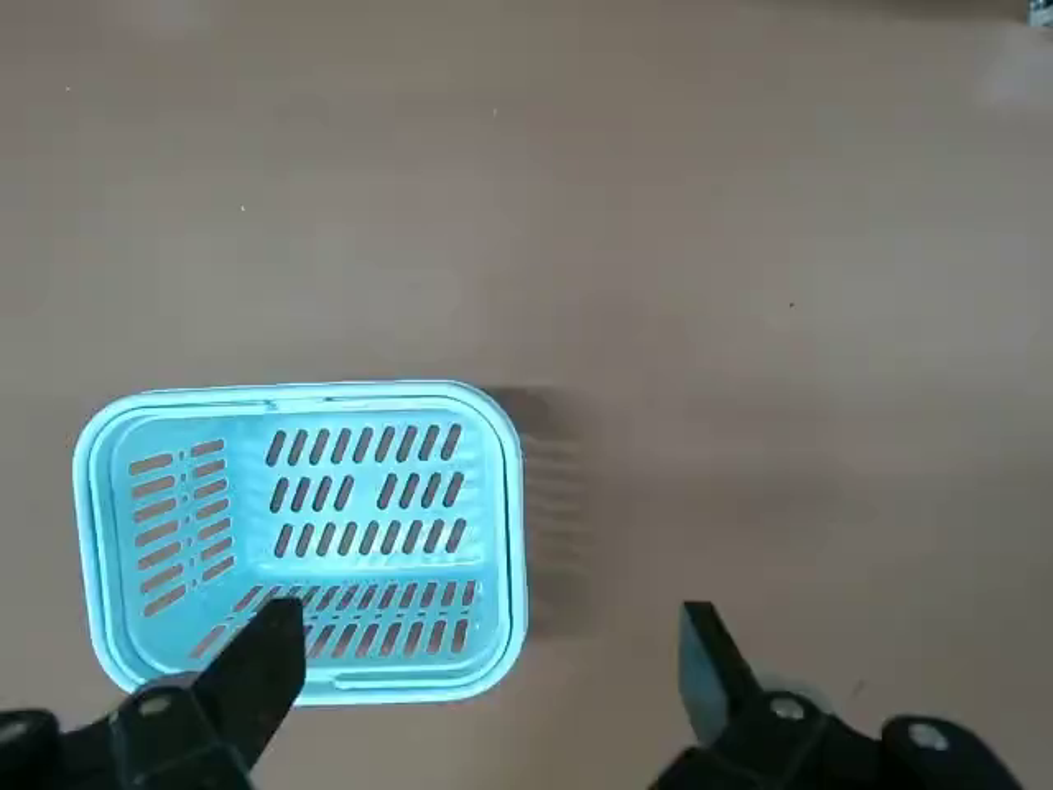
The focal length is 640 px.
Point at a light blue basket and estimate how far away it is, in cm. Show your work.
Position in the image: (510, 496)
Endpoints: (81, 551), (523, 538)
Span in pixels = sqrt((523 - 81)^2 + (551 - 538)^2) = 442 px
Physical span: about 32.3 cm
Distance from the camera = focal length * physical span / span in pixels = 640 * 32.3 / 442 = 46.8 cm
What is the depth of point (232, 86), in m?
0.602
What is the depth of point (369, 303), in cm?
61.9
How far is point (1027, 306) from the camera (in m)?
0.607
